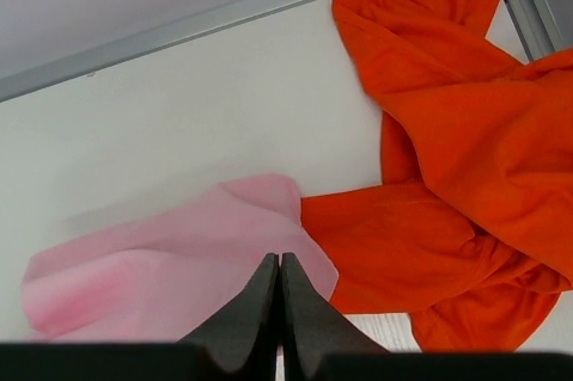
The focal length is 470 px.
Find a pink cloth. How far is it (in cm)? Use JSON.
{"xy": [162, 275], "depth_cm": 39.3}
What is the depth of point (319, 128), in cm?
43.7
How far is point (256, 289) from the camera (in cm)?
11.1
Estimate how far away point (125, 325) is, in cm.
38.9
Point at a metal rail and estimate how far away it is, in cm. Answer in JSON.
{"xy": [138, 42], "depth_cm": 47.5}
